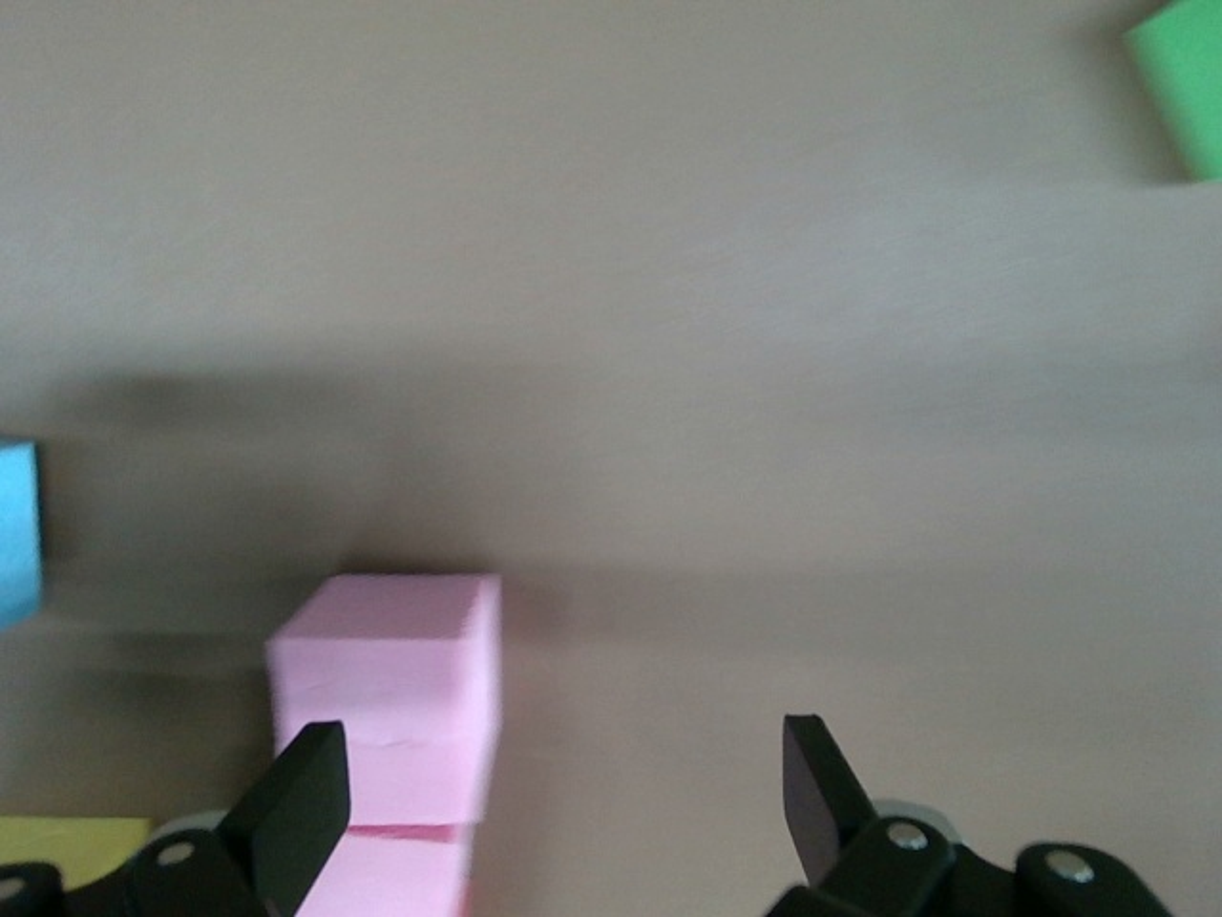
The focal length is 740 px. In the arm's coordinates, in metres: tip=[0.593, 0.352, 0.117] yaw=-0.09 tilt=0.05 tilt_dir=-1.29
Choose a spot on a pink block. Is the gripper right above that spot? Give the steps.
Pink block: pixel (392, 658)
Spot straight below the gripper: (577, 566)
Gap right in the picture ≈ -0.055 m
Gap up in the picture ≈ -0.008 m
Picture right, in the arm's axes = (cos(yaw), sin(yaw)) = (cos(-0.09), sin(-0.09)) = (0.996, -0.090)
Picture up, in the arm's axes = (-sin(yaw), cos(yaw)) = (0.090, 0.996)
Move = gap right × picture right + gap up × picture up = -0.055 × (0.996, -0.090) + (-0.008) × (0.090, 0.996) = (-0.056, -0.003) m
New position = tip + move = (0.593, 0.352) + (-0.056, -0.003) = (0.537, 0.349) m
Distance to move = √((-0.056)² + (-0.003)²) = 0.056 m
Lined up (within 0.02 m)? 0.056 ≥ 0.02, so no
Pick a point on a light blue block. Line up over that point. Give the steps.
Light blue block: pixel (20, 467)
Spot straight below the gripper: (577, 566)
Gap right in the picture ≈ -0.197 m
Gap up in the picture ≈ 0.043 m
Picture right, in the arm's axes = (cos(yaw), sin(yaw)) = (cos(-0.09), sin(-0.09)) = (0.996, -0.090)
Picture up, in the arm's axes = (-sin(yaw), cos(yaw)) = (0.090, 0.996)
Move = gap right × picture right + gap up × picture up = -0.197 × (0.996, -0.090) + 0.043 × (0.090, 0.996) = (-0.192, 0.061) m
New position = tip + move = (0.593, 0.352) + (-0.192, 0.061) = (0.401, 0.413) m
Distance to move = √((-0.192)² + 0.061²) = 0.201 m
Lined up to begin with (within 0.02 m)? 0.201 ≥ 0.02, so no
